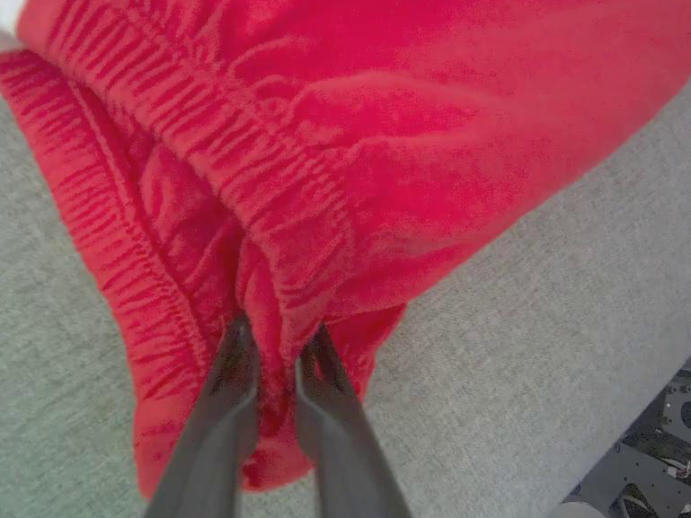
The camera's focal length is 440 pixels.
### the depth at the point at <436, 394> (centimetres)? Leave out the unit.
12.9

### Can you tell how far the point at <259, 40> is from the camera (centimetres)? Leave out the unit.
10.7

### How much more depth does the point at <444, 309> have than the point at <37, 381> (centimetres)? Leave out the unit.
3.8

### What's the additional depth of the point at <664, 232> compared with the point at <6, 120> (centimetres)? Leave out the unit.
7.0

### Camera-to-point at <34, 504> range (centimetres)? Leave out the unit.
9.1

